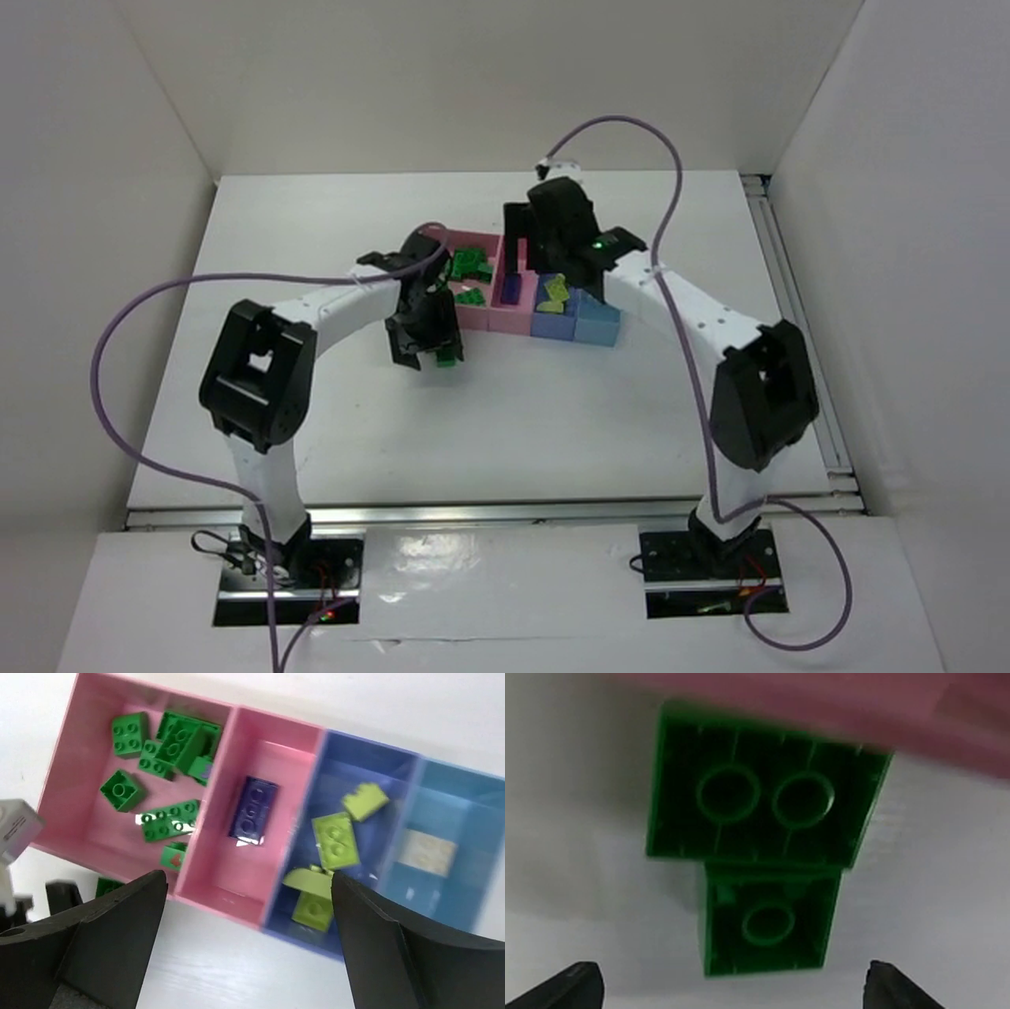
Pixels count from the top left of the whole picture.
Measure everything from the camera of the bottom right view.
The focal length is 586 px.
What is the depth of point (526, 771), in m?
0.130
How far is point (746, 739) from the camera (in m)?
0.115
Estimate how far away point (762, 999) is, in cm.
19.1
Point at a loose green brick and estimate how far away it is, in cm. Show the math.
Position in the image: (765, 828)
Endpoints: (760, 865), (776, 727)
Size in pixels = sqrt((776 - 760)^2 + (865 - 727)^2) = 139 px
Real size: about 2.8 cm
Distance = focal length * real size / size in pixels = 586 * 2.8 / 139 = 11.8 cm
